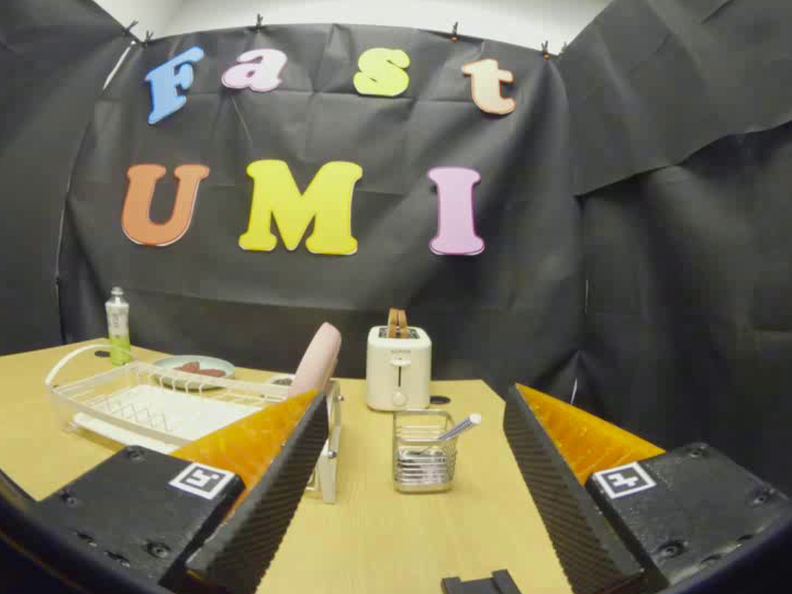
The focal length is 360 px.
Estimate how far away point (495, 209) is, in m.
1.050
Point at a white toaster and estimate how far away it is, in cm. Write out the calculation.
Pixel: (398, 368)
Endpoints: (366, 367), (430, 369)
Apparent span = √((430 - 366)² + (369 - 367)²) = 64 px
Real span ≈ 12.0 cm
Depth = focal length × real span / apparent span = 360 × 12.0 / 64 = 67.5 cm
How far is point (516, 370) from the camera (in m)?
1.008
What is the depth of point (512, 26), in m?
1.178
